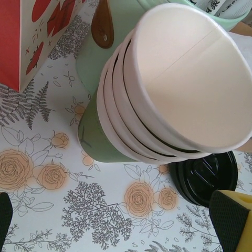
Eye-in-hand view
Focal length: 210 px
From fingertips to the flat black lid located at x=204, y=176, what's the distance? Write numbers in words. Twenty-two centimetres.
